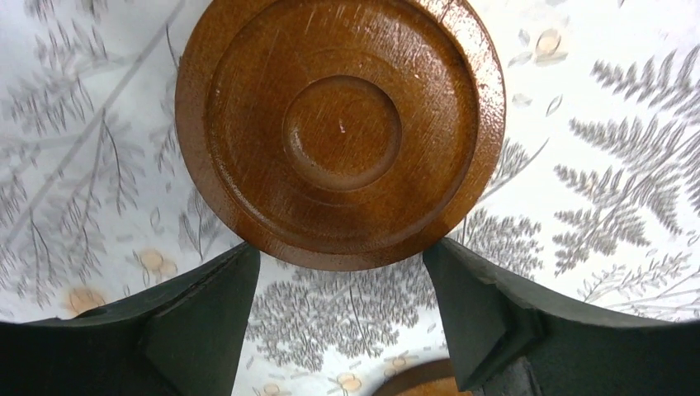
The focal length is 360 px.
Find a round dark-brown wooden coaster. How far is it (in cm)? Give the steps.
Position in the image: (341, 95)
Opposite edges: (178, 135), (502, 135)
Size in pixels = 502 - 178 = 324 px
Actual size ≈ 10.5 cm
Depth = focal length × actual size / size in pixels = 360 × 10.5 / 324 = 11.7 cm
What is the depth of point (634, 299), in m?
0.167
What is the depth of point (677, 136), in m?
0.131
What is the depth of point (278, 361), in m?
0.183
